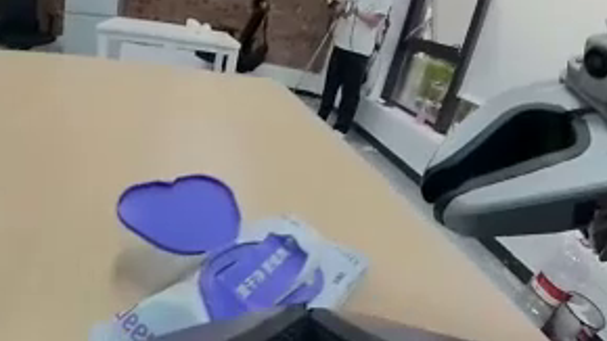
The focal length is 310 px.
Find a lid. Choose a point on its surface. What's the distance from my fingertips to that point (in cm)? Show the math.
Where the fingertips would meet: pixel (330, 303), depth ≈ 11.0 cm
Lid: pixel (191, 214), depth ≈ 25.3 cm
Ahead = object depth − fingertip depth = 25.3 − 11.0 = 14.3 cm
Right of the fingertips ≈ -10.6 cm
Down from the fingertips ≈ -0.6 cm
Distance = √(ahead² + right² + down²) = √(14.3² + (-10.6)² + (-0.6)²) = 17.8 cm
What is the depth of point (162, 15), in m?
3.533
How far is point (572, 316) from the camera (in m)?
1.113
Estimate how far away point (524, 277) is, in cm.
168.9
